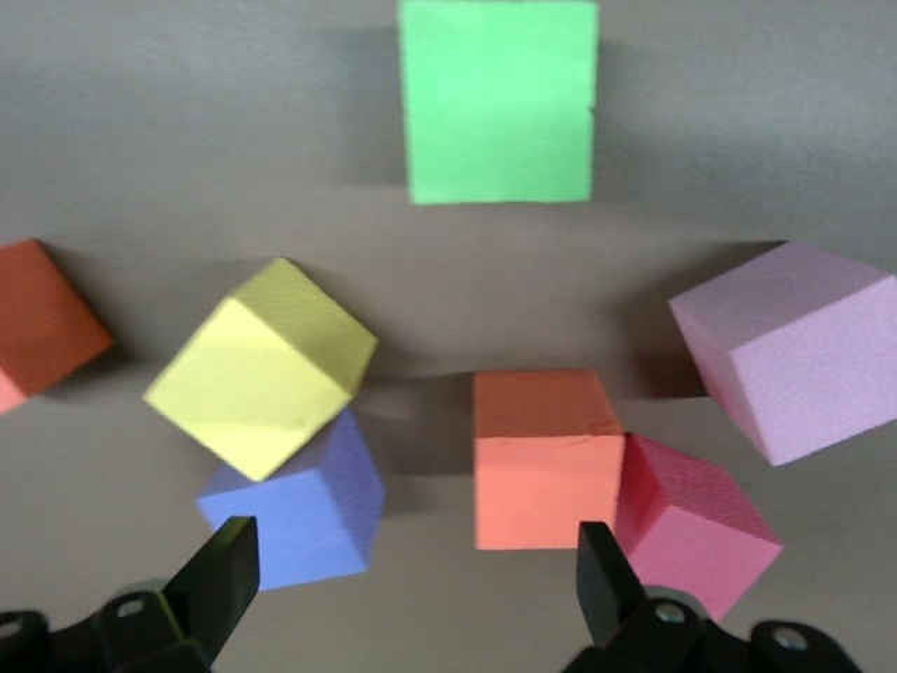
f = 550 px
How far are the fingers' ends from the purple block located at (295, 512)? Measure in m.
0.095 meters
